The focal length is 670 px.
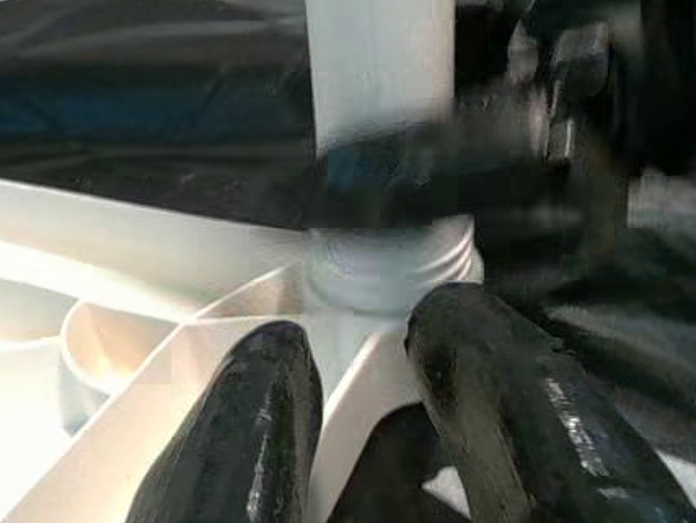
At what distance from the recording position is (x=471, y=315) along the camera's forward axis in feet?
0.286

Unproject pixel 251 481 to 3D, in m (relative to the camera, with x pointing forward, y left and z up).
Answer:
(0.063, 0.009, -0.021)

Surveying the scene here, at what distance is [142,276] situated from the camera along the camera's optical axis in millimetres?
226

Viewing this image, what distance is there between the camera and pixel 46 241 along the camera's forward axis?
241 mm

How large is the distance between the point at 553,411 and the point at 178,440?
0.125ft

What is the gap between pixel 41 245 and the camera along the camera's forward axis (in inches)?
9.53

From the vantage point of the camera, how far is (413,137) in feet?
0.472

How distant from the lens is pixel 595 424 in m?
0.066

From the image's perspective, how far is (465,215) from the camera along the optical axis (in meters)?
0.154

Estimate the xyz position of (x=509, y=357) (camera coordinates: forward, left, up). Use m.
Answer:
(0.075, -0.018, -0.011)

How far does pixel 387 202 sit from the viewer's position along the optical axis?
0.477 ft

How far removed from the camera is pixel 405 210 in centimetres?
14.6

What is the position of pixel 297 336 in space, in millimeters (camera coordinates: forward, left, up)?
(92, 7, -10)
